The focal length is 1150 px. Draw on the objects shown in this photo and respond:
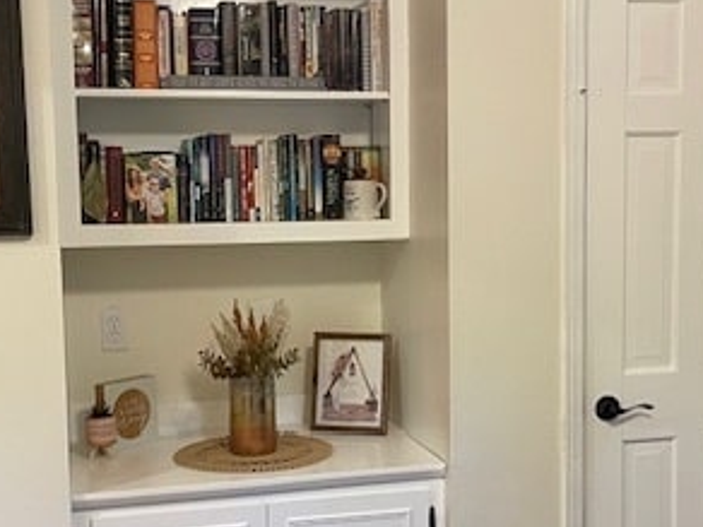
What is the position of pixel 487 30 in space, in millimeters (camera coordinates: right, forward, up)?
(320, 2734, 545)

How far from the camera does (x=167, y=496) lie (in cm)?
264

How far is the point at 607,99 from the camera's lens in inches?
111

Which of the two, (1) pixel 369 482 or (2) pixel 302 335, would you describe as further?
(2) pixel 302 335

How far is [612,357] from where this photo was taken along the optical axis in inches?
113

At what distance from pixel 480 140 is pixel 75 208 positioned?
97 centimetres

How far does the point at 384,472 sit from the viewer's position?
109 inches

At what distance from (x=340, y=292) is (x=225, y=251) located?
0.35 m

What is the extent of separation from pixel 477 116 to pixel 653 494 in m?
1.07

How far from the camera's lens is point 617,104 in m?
2.83

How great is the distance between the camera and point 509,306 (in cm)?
278

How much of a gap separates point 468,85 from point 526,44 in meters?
0.18

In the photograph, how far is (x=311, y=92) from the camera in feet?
9.80

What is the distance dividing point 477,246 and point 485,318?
0.57 ft

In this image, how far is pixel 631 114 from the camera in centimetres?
284

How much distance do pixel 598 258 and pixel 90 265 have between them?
1345mm

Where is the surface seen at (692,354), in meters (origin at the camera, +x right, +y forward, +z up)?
(0.87, 2.91, -0.23)

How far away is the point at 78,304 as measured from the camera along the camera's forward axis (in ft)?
10.3

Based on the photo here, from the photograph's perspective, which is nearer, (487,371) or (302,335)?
(487,371)

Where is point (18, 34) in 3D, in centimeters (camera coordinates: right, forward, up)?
(-69, 245, 47)
